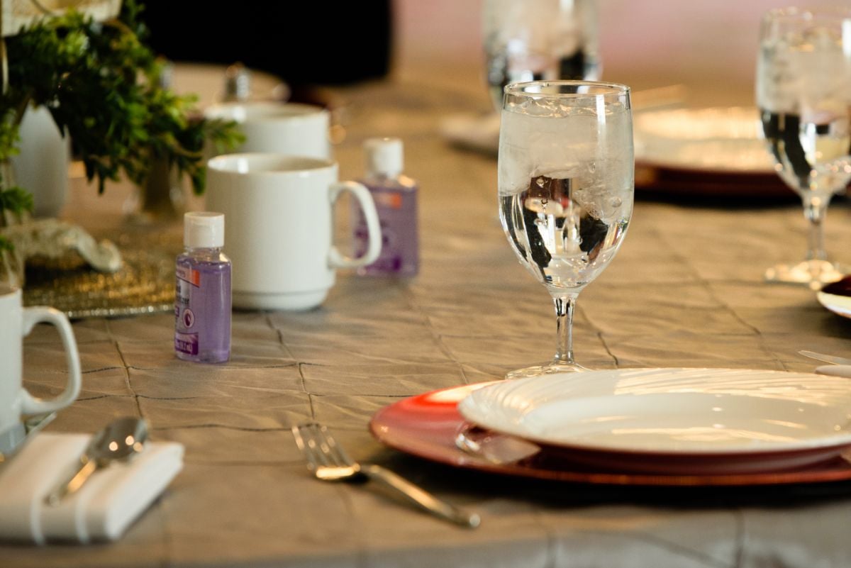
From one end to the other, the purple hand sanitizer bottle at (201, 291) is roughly 0.1 metres.
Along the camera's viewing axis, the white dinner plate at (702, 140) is 1.8 metres out.
